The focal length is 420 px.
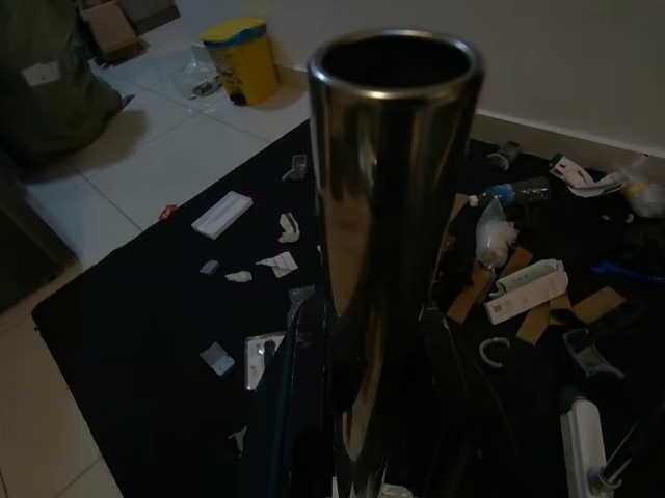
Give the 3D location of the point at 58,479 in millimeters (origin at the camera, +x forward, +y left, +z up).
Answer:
(727, 480, -403)

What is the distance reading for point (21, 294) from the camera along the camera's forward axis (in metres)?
1.048

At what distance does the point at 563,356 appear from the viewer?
2.277 feet

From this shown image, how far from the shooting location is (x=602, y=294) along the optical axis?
0.750 meters

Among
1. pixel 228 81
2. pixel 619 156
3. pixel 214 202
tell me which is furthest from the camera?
pixel 228 81

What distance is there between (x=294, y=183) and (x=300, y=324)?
1.112 metres

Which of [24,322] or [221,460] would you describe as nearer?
[221,460]

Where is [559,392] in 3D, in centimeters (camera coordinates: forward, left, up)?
(64.8, -35.8, -22.4)

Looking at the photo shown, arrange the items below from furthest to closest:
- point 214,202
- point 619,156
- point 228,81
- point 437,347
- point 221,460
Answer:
point 228,81
point 214,202
point 619,156
point 221,460
point 437,347

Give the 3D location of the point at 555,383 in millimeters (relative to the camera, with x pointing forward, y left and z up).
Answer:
(669, -362, -215)

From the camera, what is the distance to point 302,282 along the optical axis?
0.916m

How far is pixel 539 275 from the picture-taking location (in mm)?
764

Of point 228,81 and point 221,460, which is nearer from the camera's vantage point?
point 221,460

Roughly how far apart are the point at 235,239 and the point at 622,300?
0.837 m

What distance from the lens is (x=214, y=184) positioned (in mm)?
1242

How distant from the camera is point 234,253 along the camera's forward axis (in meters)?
1.019

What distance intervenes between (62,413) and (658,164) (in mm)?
1315

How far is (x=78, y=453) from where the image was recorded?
29.57 inches

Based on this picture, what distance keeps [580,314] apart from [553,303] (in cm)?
4.6

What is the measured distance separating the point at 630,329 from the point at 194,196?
1.092 m

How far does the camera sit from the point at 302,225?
1.040m

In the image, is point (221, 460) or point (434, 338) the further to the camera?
point (221, 460)

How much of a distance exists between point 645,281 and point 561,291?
15.5cm
